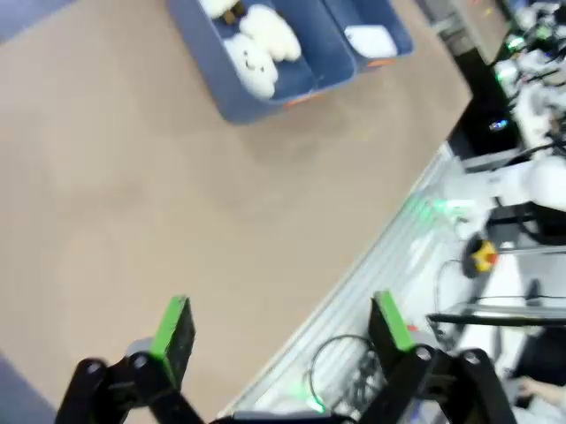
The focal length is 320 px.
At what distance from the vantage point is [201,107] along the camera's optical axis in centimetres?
40.7

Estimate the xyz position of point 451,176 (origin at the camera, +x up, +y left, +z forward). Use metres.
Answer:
(0.127, -0.528, 0.904)

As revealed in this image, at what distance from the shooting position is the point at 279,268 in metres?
0.445

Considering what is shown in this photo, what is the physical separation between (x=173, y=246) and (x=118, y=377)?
0.965 feet

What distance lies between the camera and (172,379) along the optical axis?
0.332 ft

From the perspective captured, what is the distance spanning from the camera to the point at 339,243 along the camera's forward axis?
50.0cm

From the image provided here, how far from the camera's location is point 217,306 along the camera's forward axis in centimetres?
39.4

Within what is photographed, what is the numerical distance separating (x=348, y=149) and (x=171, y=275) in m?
0.349

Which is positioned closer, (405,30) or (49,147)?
(49,147)

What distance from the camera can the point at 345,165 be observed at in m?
0.523

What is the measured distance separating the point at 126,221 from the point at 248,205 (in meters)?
0.160

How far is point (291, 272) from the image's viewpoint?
17.82 inches

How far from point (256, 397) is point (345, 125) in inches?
21.00

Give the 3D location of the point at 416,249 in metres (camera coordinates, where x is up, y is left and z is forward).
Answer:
(-0.090, -0.369, 0.827)

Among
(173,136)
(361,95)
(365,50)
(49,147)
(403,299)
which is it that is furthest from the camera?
(403,299)

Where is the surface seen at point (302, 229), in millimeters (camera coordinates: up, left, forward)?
(-18, -28, 469)

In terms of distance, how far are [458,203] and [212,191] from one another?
2.577 ft

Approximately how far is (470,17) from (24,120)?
1.959 metres

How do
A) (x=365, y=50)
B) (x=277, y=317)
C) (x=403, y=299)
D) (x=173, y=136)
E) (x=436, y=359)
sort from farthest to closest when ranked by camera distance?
(x=403, y=299) > (x=365, y=50) > (x=277, y=317) > (x=173, y=136) > (x=436, y=359)

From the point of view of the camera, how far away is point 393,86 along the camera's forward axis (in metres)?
0.621

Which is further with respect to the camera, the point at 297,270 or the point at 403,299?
the point at 403,299

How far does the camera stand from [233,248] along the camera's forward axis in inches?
16.25

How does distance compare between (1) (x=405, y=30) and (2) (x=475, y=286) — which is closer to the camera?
(1) (x=405, y=30)
